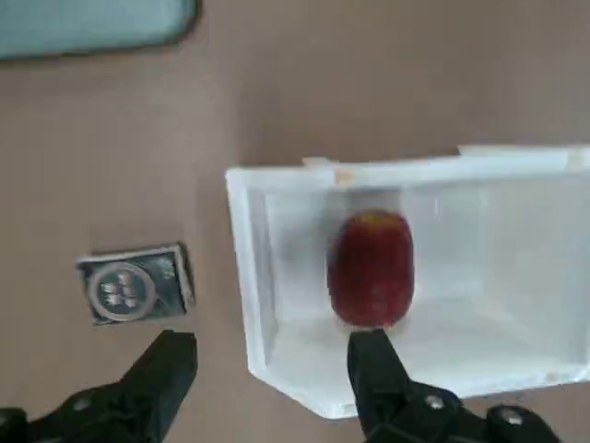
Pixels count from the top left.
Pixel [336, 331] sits 29.4 centimetres from the camera.
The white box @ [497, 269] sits 31.1 centimetres from the camera.
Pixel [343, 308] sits 26.1 centimetres from the camera.
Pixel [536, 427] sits 8.0 centimetres from the camera.
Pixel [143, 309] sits 28.0 centimetres from the camera.
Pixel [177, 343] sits 12.3 centimetres from the camera.
